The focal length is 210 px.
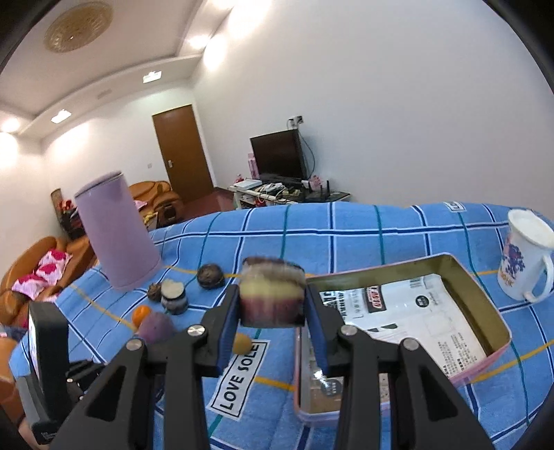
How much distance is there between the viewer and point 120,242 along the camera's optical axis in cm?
32.9

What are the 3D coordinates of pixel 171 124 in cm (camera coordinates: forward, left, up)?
(362.0, 205.5, 234.3)

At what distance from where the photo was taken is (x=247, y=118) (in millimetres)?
2289

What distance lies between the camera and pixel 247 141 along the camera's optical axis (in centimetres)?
253.9

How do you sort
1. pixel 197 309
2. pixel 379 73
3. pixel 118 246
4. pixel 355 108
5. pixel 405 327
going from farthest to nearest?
pixel 355 108 → pixel 379 73 → pixel 118 246 → pixel 197 309 → pixel 405 327

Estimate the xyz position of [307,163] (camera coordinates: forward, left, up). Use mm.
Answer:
(1789, -326, 650)

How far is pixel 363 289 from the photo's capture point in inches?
9.06

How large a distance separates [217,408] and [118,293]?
337mm

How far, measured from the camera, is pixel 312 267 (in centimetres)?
30.0

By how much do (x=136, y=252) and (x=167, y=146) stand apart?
4303mm

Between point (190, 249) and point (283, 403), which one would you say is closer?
point (283, 403)

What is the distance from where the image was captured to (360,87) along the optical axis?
1.000m

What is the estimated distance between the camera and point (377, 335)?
0.182 m

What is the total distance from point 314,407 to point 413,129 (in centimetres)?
128.4

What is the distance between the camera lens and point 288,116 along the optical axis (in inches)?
67.22

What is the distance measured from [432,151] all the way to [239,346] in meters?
1.241

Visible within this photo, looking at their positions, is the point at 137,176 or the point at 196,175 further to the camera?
the point at 196,175
